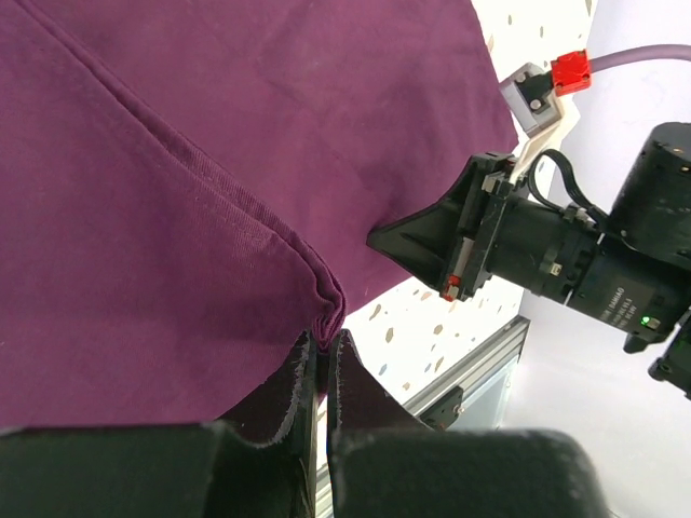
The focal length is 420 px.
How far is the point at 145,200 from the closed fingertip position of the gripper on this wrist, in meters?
0.113

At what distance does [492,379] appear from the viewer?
0.721 meters

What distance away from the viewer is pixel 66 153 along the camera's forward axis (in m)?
0.179

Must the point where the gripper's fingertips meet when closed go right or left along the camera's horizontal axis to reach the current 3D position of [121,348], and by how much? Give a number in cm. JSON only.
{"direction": "left", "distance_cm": 11.1}

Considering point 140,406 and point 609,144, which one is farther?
point 609,144

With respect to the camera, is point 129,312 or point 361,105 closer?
point 129,312

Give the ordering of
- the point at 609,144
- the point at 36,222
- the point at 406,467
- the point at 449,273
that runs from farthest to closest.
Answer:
the point at 609,144 > the point at 449,273 > the point at 36,222 > the point at 406,467

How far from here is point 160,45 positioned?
0.194 metres

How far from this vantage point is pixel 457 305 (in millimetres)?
529

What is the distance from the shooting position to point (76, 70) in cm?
17.1

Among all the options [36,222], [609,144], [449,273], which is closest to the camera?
[36,222]

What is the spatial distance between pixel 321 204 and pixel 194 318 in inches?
4.73

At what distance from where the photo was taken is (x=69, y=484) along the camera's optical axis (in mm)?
30

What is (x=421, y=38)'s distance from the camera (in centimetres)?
30.7

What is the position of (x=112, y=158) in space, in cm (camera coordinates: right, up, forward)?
(-10.7, 4.7, 18.6)

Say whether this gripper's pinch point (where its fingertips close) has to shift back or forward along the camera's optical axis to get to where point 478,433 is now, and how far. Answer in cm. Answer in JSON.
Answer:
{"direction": "back", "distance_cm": 11.5}

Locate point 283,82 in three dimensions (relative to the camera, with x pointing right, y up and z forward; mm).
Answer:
(-41, 106, 246)

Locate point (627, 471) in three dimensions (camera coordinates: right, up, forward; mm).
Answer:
(455, -345, 687)

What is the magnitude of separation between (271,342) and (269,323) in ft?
0.035

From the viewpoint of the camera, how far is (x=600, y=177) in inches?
22.10

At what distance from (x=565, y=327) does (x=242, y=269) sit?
63.9 cm

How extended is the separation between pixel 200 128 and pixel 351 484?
0.222m

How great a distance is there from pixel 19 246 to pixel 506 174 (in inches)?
10.18

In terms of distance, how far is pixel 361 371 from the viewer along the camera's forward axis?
0.102 m

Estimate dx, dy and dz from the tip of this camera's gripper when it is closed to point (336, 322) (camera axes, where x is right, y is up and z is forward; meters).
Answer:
(0.002, 0.003, 0.001)

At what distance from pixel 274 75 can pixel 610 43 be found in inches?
18.50

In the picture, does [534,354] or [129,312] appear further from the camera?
[534,354]
